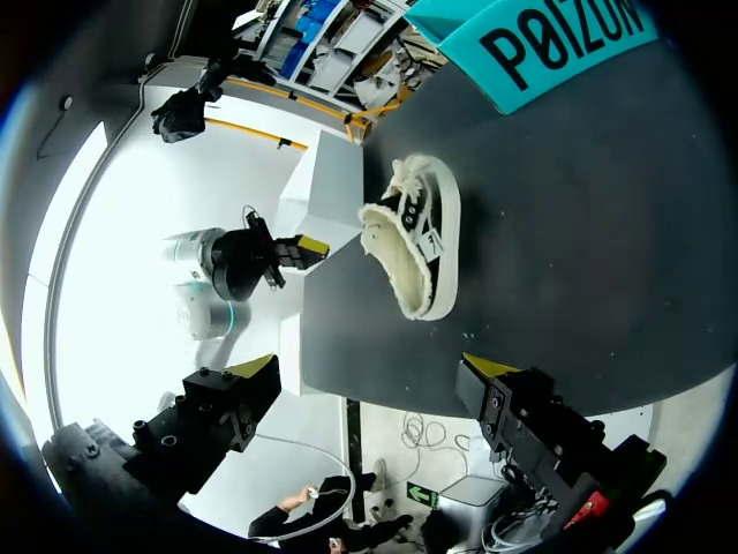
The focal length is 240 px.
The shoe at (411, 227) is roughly 14 centimeters across.
